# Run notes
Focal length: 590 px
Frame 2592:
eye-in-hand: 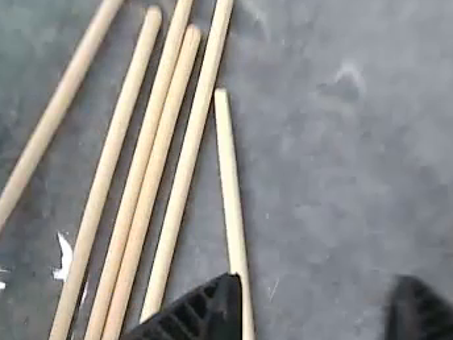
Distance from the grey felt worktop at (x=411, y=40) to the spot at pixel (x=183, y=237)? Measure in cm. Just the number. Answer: 10.7
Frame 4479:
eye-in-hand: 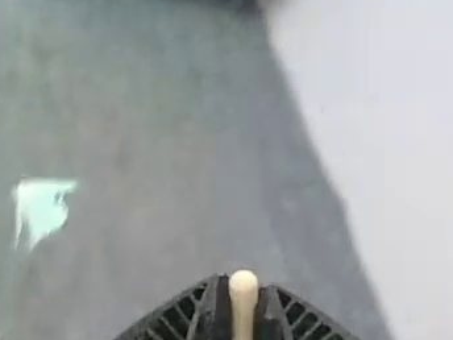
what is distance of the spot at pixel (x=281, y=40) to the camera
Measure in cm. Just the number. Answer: 59.2
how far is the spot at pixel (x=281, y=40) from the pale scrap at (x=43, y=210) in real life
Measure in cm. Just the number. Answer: 30.8
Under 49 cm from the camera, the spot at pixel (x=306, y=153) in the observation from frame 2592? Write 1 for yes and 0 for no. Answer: 1
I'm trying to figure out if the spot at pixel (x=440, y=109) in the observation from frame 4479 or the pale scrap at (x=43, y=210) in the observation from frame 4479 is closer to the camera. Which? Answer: pale scrap at (x=43, y=210) in the observation from frame 4479
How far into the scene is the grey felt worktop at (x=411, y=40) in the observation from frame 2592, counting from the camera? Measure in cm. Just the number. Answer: 20.8
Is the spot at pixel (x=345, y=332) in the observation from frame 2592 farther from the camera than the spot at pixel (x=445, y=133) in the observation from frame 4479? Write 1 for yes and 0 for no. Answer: 0
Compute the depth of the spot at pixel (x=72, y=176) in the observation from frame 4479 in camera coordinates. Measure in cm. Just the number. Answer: 40.5
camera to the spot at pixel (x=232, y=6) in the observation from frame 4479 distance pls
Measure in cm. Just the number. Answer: 57.3
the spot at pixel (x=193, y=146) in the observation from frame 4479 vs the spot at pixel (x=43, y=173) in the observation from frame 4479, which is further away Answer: spot at pixel (x=193, y=146) in the observation from frame 4479
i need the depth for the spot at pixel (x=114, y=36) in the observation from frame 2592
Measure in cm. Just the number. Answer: 22.5
